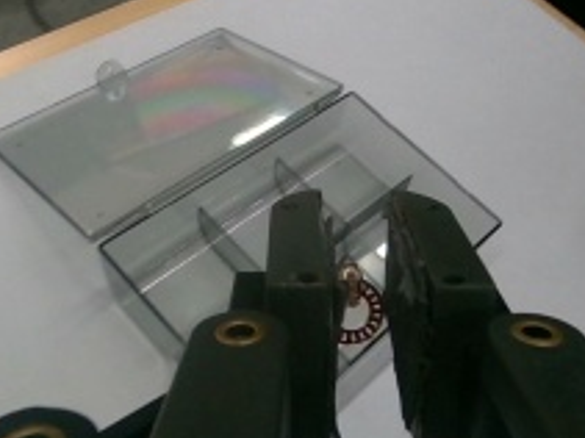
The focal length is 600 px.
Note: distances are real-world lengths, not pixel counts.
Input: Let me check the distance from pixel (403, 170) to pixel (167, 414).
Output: 12.9 inches.
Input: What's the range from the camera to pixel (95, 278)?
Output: 13.0 inches.
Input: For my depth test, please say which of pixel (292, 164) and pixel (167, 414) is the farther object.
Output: Pixel (292, 164).
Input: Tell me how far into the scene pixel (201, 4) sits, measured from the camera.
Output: 18.5 inches.
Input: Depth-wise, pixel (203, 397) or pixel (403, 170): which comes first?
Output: Pixel (203, 397).
